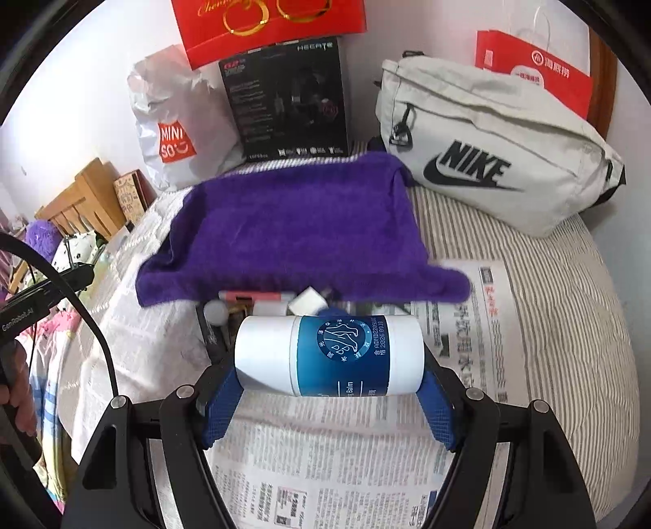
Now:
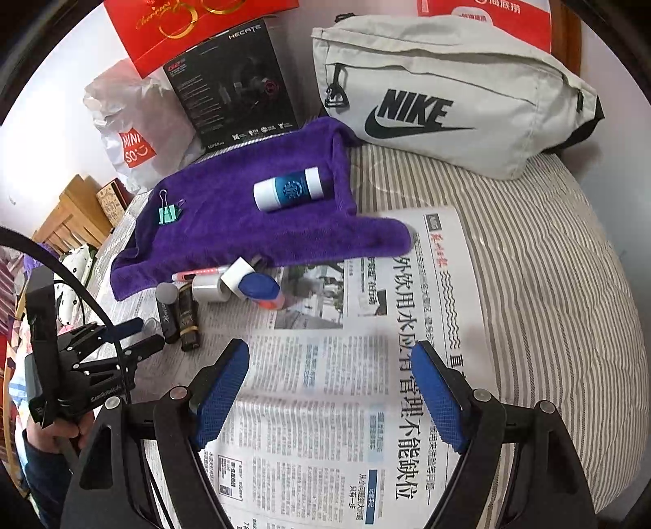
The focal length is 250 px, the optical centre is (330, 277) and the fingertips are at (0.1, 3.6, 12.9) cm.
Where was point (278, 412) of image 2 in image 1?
[354, 446]
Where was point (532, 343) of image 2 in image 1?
[556, 383]
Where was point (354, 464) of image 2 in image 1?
[418, 487]
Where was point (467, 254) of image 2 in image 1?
[512, 307]
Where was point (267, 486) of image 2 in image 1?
[331, 514]
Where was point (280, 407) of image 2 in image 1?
[357, 440]
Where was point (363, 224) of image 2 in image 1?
[433, 272]
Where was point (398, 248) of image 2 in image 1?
[459, 296]
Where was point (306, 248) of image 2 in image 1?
[378, 287]
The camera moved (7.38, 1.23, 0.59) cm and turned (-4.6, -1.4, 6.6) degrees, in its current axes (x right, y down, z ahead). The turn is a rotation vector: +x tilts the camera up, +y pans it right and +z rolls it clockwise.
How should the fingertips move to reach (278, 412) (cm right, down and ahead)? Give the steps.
Same point in image 1: (354, 446)
Lens distortion: too large to triangulate
Estimated depth ~ 16.1 cm
Right of the camera ~ -3.9 cm
Down from the camera ~ 9.9 cm
Offset = (right, down, depth) - fingertips = (-3.9, 9.9, 16.1) - (0.1, 3.6, 12.9) = (-4.0, 6.3, 3.2) cm
Between the fingers? no
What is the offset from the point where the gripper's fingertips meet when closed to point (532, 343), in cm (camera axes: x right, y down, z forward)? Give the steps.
Same point in image 1: (556, 383)
Lens distortion: too large to triangulate
Estimated depth ~ 15.3 cm
Right of the camera ~ 16.9 cm
Down from the camera ~ 5.6 cm
Offset = (right, down, depth) - fingertips = (16.9, 5.6, 15.3) - (0.1, 3.6, 12.9) = (16.8, 2.0, 2.4) cm
Between the fingers? no
